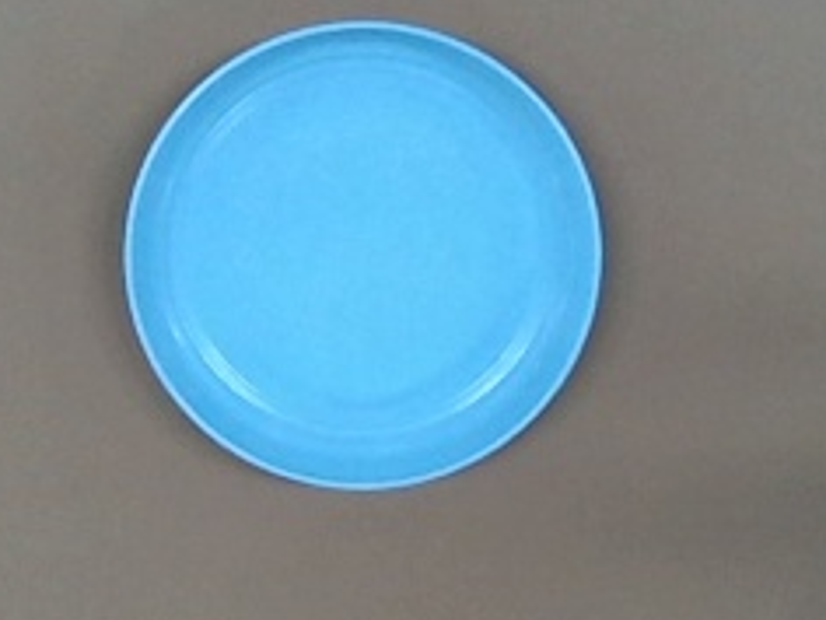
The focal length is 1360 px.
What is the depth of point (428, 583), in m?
0.624
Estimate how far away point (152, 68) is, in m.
0.571
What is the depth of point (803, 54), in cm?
57.2
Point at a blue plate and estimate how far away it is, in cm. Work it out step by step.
Position in the image: (362, 229)
Edges: (127, 255), (600, 255)
Size in pixels = 600 − 127 = 473 px
Real size ≈ 20.0 cm
Distance = focal length × real size ÷ size in pixels = 1360 × 20.0 ÷ 473 = 57.5 cm
